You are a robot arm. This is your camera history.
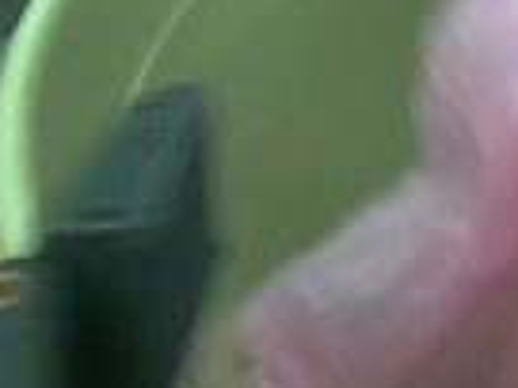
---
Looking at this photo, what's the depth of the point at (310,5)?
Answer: 23.1 centimetres
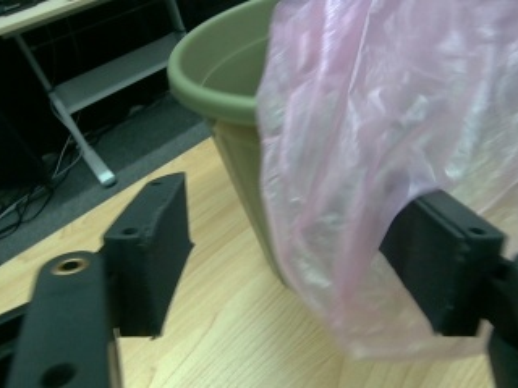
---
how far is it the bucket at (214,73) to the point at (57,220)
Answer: 153.4 centimetres
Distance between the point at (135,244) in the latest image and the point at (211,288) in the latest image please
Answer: 26.2 centimetres
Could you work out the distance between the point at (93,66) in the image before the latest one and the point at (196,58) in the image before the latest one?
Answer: 3.8 centimetres
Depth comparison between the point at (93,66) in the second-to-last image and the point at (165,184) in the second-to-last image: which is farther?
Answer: The point at (93,66) in the second-to-last image
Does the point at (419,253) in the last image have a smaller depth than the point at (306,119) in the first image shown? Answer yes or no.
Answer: Yes
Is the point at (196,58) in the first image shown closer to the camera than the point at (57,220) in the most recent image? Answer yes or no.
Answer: Yes
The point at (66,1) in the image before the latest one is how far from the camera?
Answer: 17.2 centimetres
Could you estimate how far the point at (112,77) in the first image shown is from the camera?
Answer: 18.3 centimetres
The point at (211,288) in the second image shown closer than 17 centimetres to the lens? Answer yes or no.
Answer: No
